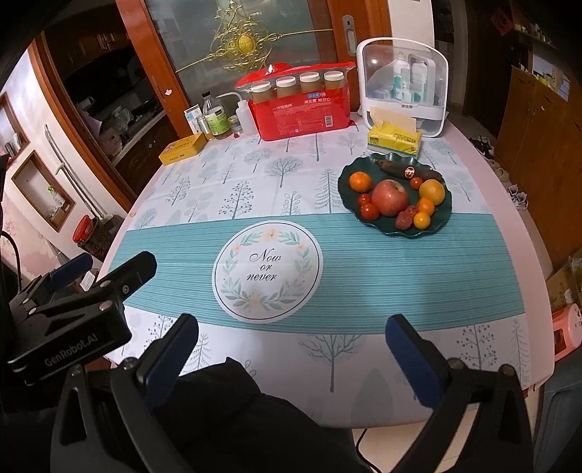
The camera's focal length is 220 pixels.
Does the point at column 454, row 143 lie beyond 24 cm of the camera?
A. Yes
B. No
A. Yes
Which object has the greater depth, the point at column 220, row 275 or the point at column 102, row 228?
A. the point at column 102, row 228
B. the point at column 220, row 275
A. the point at column 102, row 228
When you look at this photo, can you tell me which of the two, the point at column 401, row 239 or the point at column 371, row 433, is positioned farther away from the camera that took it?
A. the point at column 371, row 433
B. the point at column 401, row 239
B. the point at column 401, row 239
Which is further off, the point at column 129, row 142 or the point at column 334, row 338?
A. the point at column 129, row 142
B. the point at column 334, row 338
A. the point at column 129, row 142
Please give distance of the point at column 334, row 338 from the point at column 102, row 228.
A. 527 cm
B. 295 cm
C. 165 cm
C. 165 cm
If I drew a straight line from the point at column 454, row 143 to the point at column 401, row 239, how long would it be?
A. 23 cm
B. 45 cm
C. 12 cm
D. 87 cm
B. 45 cm
